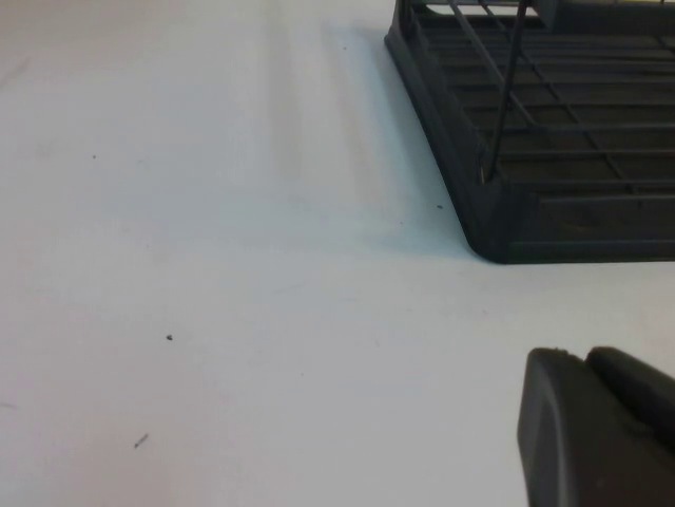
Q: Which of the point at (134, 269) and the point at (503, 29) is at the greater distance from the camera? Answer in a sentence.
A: Ranking the point at (134, 269) and the point at (503, 29) by depth, the farther comes out as the point at (503, 29).
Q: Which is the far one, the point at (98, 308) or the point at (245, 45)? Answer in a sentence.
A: Out of the point at (98, 308) and the point at (245, 45), the one further from the camera is the point at (245, 45).
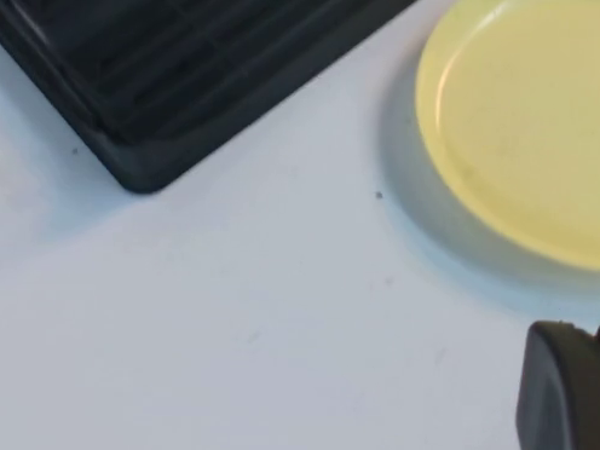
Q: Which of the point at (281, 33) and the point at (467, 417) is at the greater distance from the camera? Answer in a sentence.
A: Ranking the point at (281, 33) and the point at (467, 417) by depth, the farther comes out as the point at (281, 33).
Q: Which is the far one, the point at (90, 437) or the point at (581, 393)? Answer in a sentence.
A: Out of the point at (90, 437) and the point at (581, 393), the one further from the camera is the point at (90, 437).
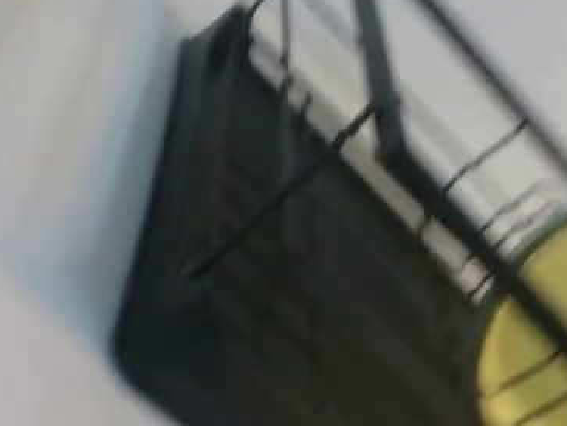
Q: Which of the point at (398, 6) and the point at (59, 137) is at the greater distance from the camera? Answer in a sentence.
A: Ranking the point at (398, 6) and the point at (59, 137) by depth, the farther comes out as the point at (398, 6).
